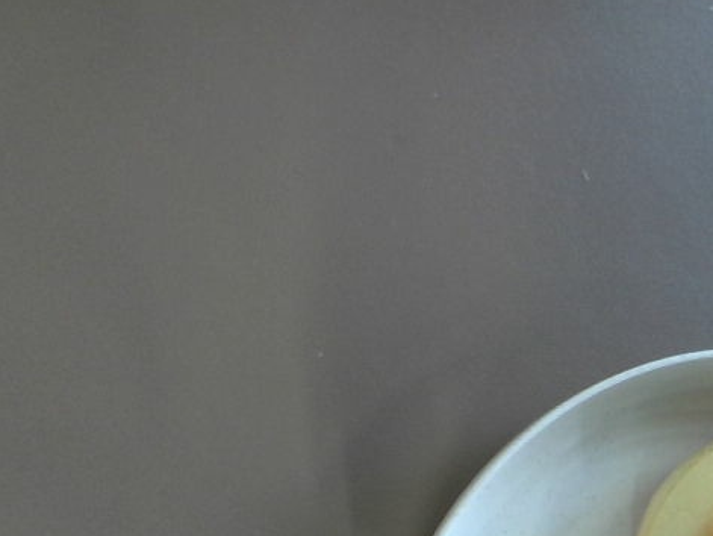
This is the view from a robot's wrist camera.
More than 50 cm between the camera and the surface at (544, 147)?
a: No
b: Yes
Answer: a
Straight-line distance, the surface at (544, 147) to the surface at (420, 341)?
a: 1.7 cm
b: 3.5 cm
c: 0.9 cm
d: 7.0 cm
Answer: d
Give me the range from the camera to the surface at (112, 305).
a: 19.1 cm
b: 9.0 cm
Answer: a
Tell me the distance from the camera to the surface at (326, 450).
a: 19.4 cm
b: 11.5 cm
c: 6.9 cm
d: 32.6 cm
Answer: a
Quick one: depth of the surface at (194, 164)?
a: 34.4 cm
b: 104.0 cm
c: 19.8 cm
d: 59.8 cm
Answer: c
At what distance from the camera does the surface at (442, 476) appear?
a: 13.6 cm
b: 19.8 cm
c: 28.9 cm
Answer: b
